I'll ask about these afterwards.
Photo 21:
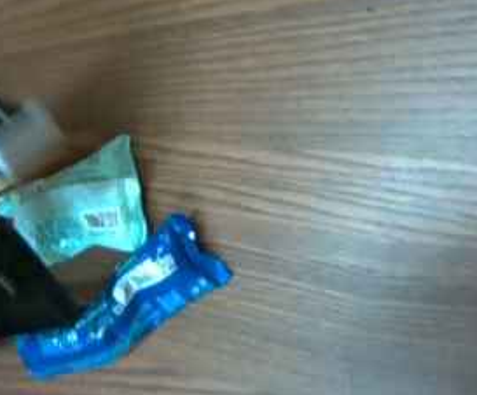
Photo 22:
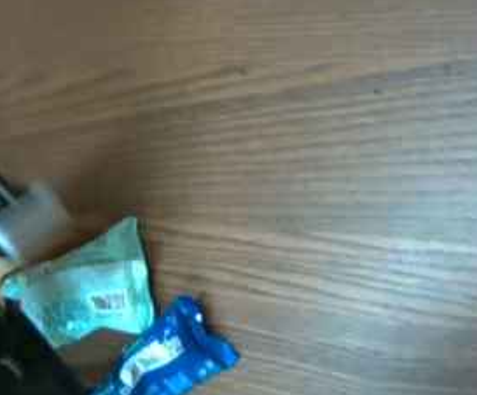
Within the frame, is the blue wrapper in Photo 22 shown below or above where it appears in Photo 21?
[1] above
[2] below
[2] below
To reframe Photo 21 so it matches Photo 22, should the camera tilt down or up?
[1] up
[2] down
[1] up
